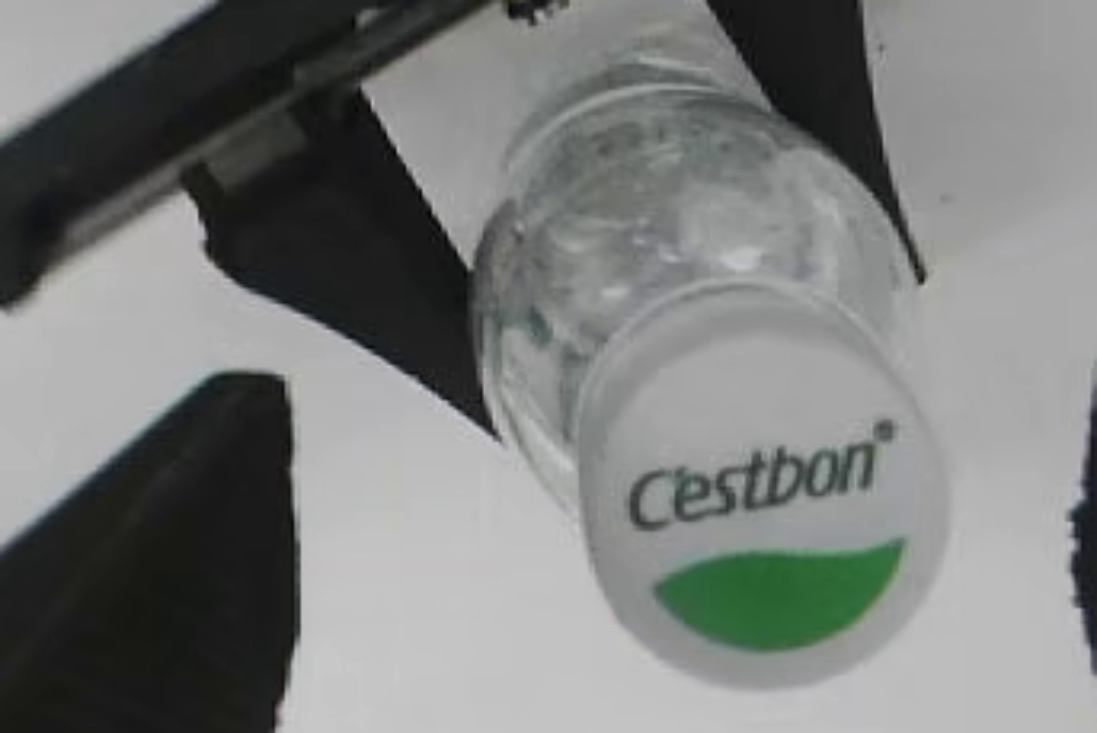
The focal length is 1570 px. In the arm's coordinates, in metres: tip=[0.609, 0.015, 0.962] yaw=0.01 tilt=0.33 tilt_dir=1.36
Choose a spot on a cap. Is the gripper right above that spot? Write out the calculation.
Cap: pixel (772, 497)
Spot straight below the gripper: (690, 445)
Offset right in the image ≈ 0.007 m
Offset up in the image ≈ -0.005 m
Image right, in the arm's axes = (cos(yaw), sin(yaw)) = (cos(0.01), sin(0.01)) = (1.000, 0.010)
Image up, in the arm's axes = (-sin(yaw), cos(yaw)) = (-0.010, 1.000)
Move = offset right × image right + offset up × image up = 0.007 × (1.000, 0.010) + (-0.005) × (-0.010, 1.000) = (0.007, -0.005) m
New position = tip + move = (0.609, 0.015) + (0.007, -0.005) = (0.616, 0.010) m
Distance to move = √(0.007² + (-0.005)²) = 0.009 m
Lined up (within 0.02 m)? 0.009 < 0.02, so yes
